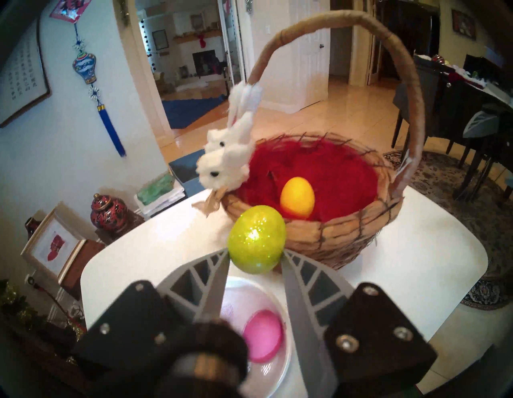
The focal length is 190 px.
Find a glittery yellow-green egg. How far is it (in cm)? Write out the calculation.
Pixel: (256, 240)
Edges: (244, 271), (271, 207)
Apparent size = √((271 - 244)² + (271 - 207)²) = 69 px
Real size ≈ 4.4 cm
Distance = focal length · real size / apparent size = 190 · 4.4 / 69 = 12.1 cm
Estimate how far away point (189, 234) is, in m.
0.348
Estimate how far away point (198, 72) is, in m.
4.419
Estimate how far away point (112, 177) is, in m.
1.167
